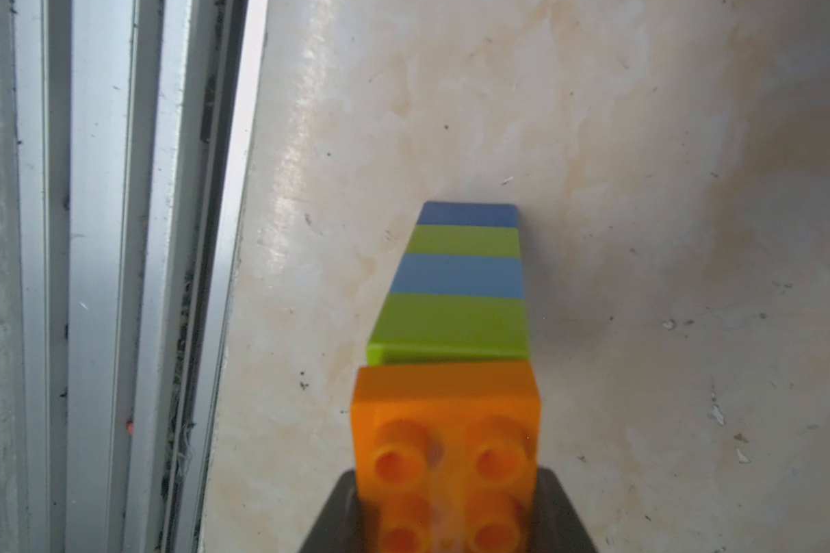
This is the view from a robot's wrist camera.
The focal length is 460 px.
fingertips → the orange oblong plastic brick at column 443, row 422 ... 31 millimeters
